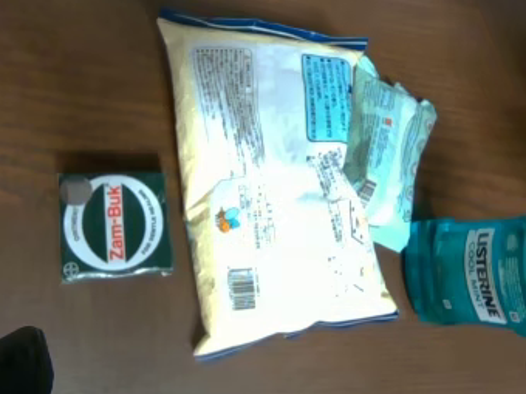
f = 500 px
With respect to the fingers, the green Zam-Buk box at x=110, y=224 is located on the left.
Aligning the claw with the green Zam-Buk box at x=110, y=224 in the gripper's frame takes 101 mm left and 79 mm down.
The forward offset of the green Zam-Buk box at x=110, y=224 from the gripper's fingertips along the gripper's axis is 178 mm.
